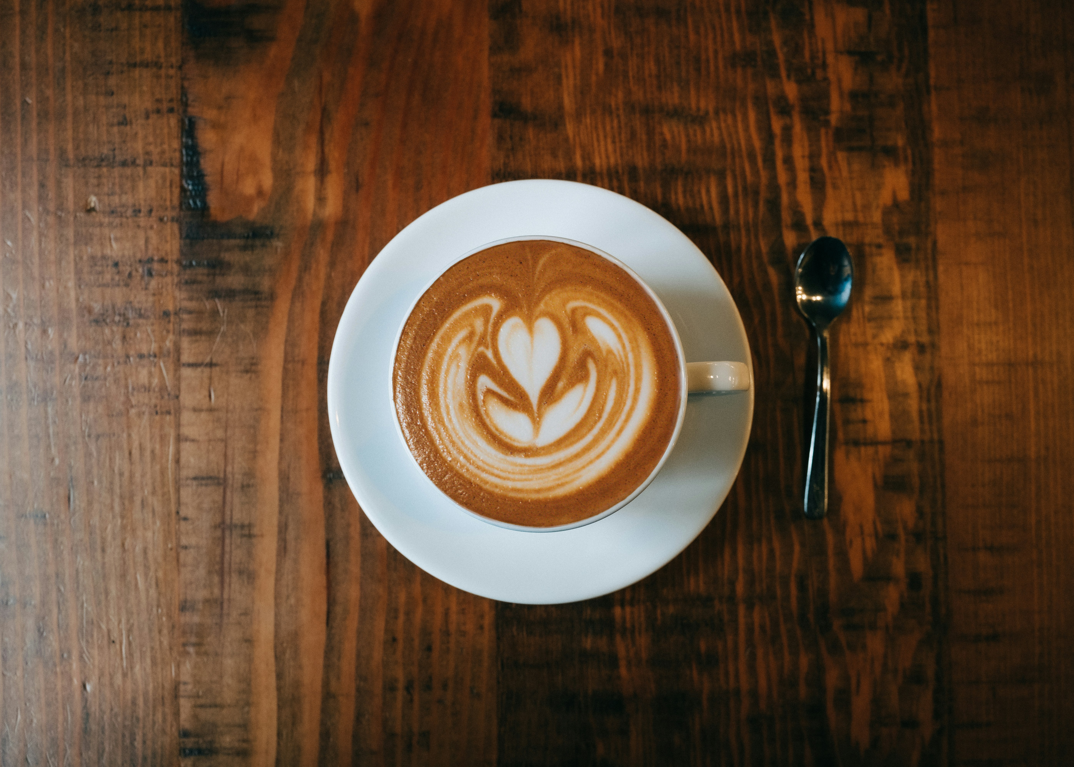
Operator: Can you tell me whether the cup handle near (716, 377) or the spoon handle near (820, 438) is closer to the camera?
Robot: The closer one is the cup handle.
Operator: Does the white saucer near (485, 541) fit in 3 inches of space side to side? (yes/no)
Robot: no
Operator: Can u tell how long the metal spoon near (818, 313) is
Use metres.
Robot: Approximately 0.117 metres.
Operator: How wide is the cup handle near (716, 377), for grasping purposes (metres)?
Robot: Something like 0.010 metres.
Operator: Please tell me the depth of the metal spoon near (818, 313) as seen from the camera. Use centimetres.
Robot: The depth is 33.5 centimetres.
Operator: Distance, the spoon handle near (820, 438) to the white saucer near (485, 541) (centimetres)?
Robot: I get 14.4 centimetres.
